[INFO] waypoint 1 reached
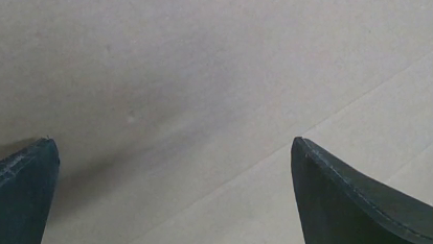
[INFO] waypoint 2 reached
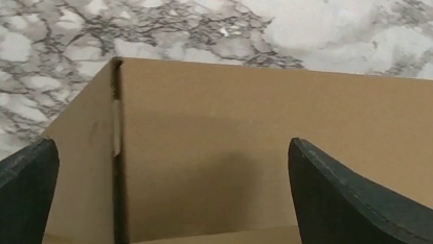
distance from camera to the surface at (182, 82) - 15.4 cm.
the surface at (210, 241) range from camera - 35.1 cm.
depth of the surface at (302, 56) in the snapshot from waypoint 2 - 42.8 cm.
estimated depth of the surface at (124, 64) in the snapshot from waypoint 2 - 14.7 cm.
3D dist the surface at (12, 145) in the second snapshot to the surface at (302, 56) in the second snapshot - 26.6 cm.
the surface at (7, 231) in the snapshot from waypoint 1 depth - 10.8 cm.
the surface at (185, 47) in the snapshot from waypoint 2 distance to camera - 36.8 cm.
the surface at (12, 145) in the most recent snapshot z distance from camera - 29.3 cm.
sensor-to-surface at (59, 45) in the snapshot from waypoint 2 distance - 31.7 cm.
